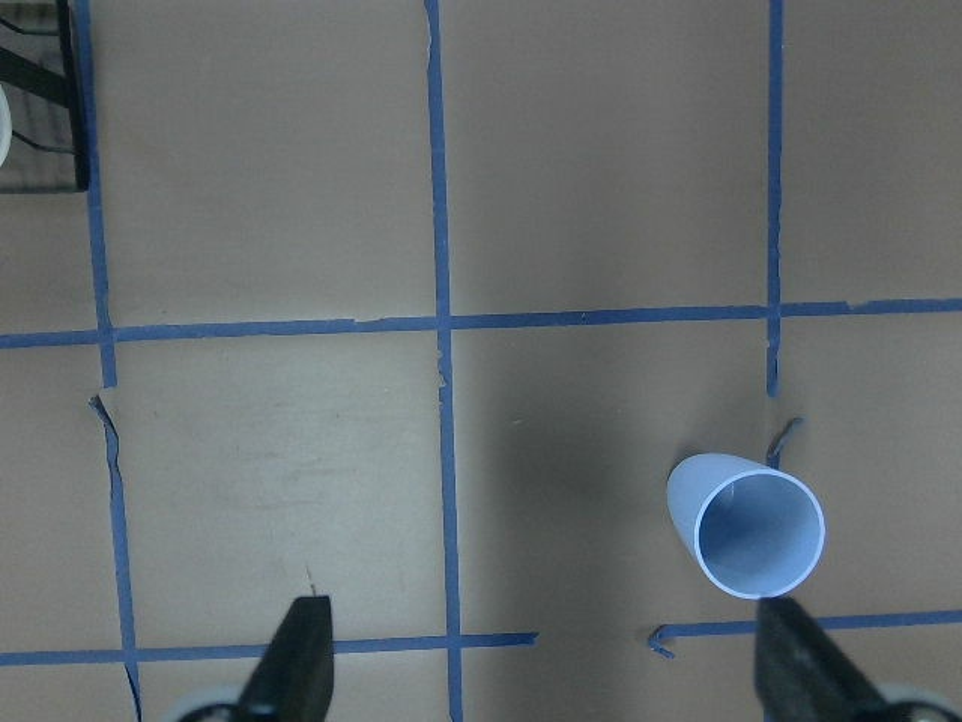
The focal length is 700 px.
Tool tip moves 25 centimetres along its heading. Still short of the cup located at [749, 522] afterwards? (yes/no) Yes
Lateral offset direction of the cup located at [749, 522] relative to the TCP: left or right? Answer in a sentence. Aligning the TCP with the cup located at [749, 522] requires a shift to the right.
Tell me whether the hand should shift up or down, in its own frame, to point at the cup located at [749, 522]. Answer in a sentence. In the gripper frame, the vertical direction toward the cup located at [749, 522] is down.
